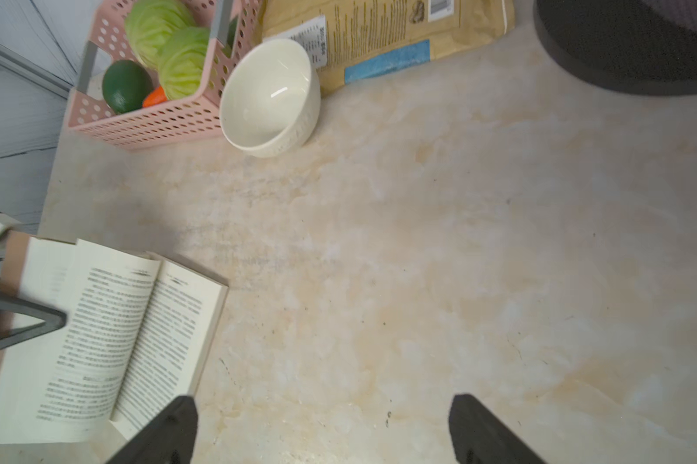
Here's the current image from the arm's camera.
Straight-line range from the fingertips to the printed page at pixel 62,371: 375 millimeters.
The lateral correction needed for the book at pixel 106,369 is to the left.
Moving straight along its axis, the tool tip reaches the level of the book at pixel 106,369 after 168 millimeters.
